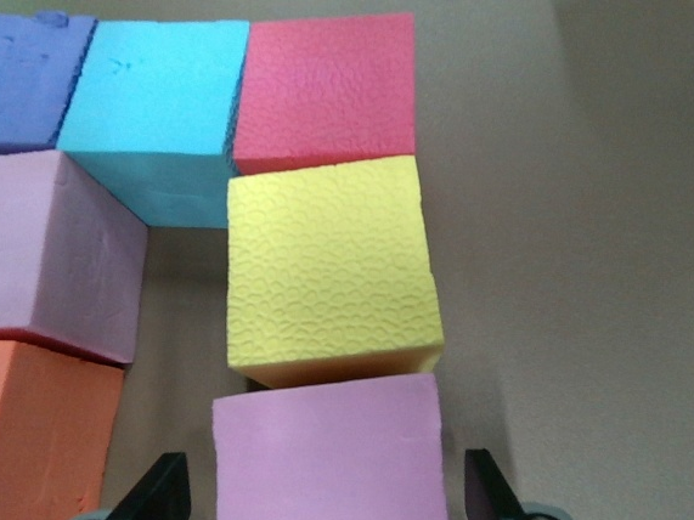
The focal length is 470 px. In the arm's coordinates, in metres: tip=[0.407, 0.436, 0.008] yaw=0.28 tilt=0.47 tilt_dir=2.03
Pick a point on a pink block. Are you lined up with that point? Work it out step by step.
Pink block: pixel (328, 480)
Where the gripper would land: (327, 464)
Error right in the image ≈ 0.007 m
Error up in the image ≈ -0.004 m
Image right, in the arm's axes = (cos(yaw), sin(yaw)) = (cos(0.28), sin(0.28)) = (0.961, 0.276)
Image up, in the arm's axes = (-sin(yaw), cos(yaw)) = (-0.276, 0.961)
Move = error right * image right + error up * image up = 0.007 * (0.961, 0.276) + (-0.004) * (-0.276, 0.961) = (0.008, -0.002) m
Goal = tip + move = (0.407, 0.436) + (0.008, -0.002) = (0.415, 0.434) m
Distance to move = sqrt(0.008^2 + (-0.002)^2) = 0.008 m
Lined up (within 0.02 m)? 0.008 < 0.02, so yes
